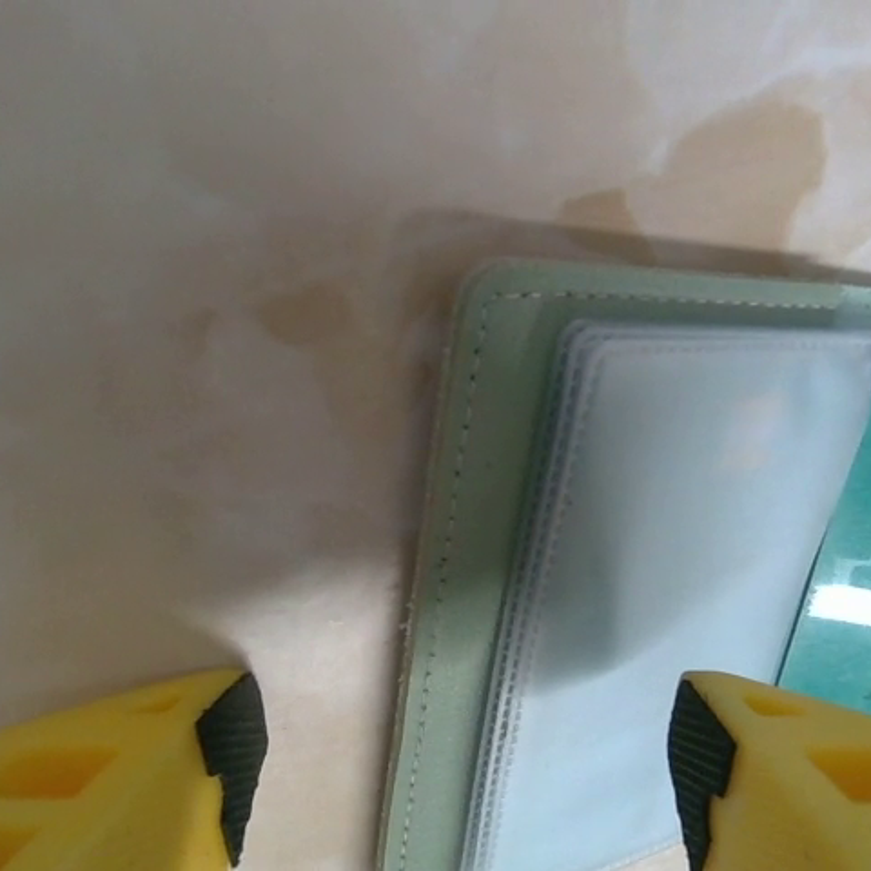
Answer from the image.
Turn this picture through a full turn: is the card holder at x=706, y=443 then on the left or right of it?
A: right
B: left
A
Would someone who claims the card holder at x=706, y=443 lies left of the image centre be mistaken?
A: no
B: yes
B
